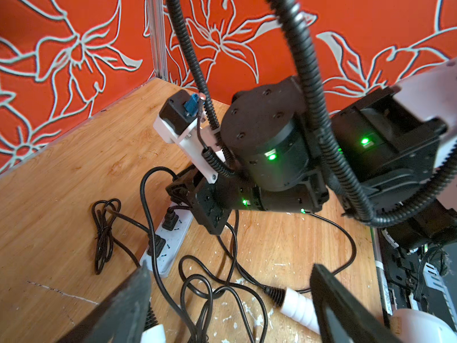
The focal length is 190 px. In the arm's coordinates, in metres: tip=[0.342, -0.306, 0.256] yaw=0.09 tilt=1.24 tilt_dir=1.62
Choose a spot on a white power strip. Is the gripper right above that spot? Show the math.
White power strip: pixel (173, 237)
Going straight down, the gripper lands at: (206, 330)
Error right in the picture ≈ -0.063 m
Error up in the picture ≈ 0.108 m
Picture right, in the arm's axes = (cos(yaw), sin(yaw)) = (cos(0.09), sin(0.09)) = (0.996, 0.090)
Picture up, in the arm's axes = (-sin(yaw), cos(yaw)) = (-0.090, 0.996)
Move = error right * picture right + error up * picture up = -0.063 * (0.996, 0.090) + 0.108 * (-0.090, 0.996) = (-0.072, 0.102) m
New position = tip + move = (0.342, -0.306) + (-0.072, 0.102) = (0.270, -0.204) m
Distance to move = sqrt((-0.072)^2 + 0.102^2) = 0.125 m
Lined up (within 0.02 m)? 0.125 >= 0.02, so no
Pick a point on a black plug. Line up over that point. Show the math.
Black plug: pixel (171, 217)
Going straight down, the gripper lands at: (206, 330)
Error right in the picture ≈ -0.068 m
Error up in the picture ≈ 0.129 m
Picture right, in the arm's axes = (cos(yaw), sin(yaw)) = (cos(0.09), sin(0.09)) = (0.996, 0.090)
Picture up, in the arm's axes = (-sin(yaw), cos(yaw)) = (-0.090, 0.996)
Move = error right * picture right + error up * picture up = -0.068 * (0.996, 0.090) + 0.129 * (-0.090, 0.996) = (-0.079, 0.122) m
New position = tip + move = (0.342, -0.306) + (-0.079, 0.122) = (0.263, -0.184) m
Distance to move = sqrt((-0.079)^2 + 0.122^2) = 0.145 m
Already lined up (within 0.02 m)? 0.145 >= 0.02, so no
